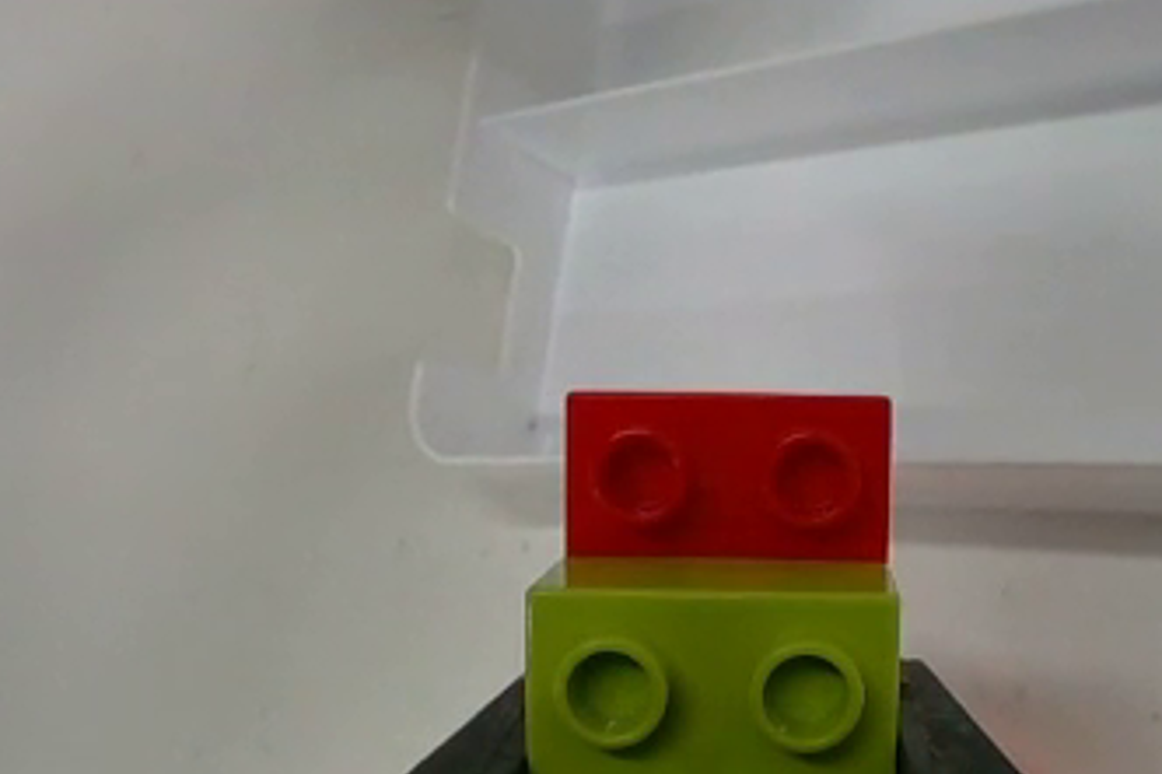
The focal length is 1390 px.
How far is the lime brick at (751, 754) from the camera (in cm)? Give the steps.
Physical size ≈ 3.1 cm
Edge pixels: (529, 750), (893, 758)
Apparent size = √((893 − 529)² + (758 − 750)²) = 364 px
Depth = focal length × physical size ÷ apparent size = 1390 × 3.1 ÷ 364 = 11.8 cm
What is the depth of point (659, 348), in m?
0.308
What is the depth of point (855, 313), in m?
0.279
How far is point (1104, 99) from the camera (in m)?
0.252
